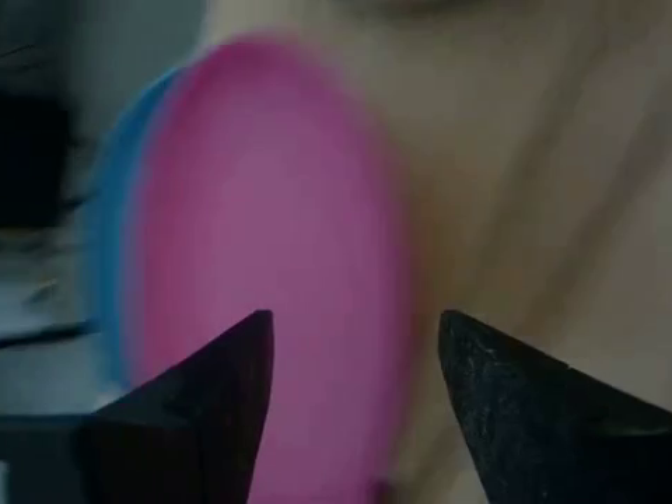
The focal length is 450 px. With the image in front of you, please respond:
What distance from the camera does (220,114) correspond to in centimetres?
22.8

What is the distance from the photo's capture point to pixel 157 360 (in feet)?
0.86

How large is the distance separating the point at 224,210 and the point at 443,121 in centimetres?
12.3

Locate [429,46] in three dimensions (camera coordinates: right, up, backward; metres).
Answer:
(0.038, 0.084, -0.187)

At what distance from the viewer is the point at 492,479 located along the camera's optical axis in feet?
0.27

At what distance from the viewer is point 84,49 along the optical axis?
6.270 feet

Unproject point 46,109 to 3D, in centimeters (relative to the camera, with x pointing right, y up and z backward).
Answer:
(-124.2, 61.0, -190.0)

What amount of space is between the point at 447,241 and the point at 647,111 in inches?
3.74

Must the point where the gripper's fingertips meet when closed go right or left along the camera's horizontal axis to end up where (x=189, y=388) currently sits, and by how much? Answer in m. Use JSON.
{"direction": "left", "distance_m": 0.029}

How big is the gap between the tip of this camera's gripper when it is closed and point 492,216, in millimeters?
92

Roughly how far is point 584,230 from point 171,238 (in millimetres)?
209

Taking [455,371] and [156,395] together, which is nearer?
[156,395]

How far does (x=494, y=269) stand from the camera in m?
0.22

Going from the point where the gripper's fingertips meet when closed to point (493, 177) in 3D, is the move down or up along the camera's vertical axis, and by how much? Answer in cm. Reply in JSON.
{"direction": "up", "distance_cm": 4.9}

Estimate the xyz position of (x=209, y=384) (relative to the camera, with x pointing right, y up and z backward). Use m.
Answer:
(-0.019, -0.020, -0.069)

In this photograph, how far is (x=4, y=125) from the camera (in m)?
1.79

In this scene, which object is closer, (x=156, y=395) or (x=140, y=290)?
(x=156, y=395)

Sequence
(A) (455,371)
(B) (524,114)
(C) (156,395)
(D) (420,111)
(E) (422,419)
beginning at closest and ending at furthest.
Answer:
(C) (156,395) < (A) (455,371) < (B) (524,114) < (D) (420,111) < (E) (422,419)

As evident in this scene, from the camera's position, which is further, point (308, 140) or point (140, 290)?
point (140, 290)

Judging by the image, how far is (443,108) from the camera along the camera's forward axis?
18.3cm

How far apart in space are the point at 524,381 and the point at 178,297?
0.734 feet

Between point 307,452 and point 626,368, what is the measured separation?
141 millimetres

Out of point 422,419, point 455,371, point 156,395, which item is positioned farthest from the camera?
point 422,419

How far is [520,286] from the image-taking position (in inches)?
8.30

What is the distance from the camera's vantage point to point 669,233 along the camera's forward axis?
0.18m

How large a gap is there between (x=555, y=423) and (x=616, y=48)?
0.19m

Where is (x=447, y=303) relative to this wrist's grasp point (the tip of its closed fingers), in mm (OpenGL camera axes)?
(40, -1, -82)
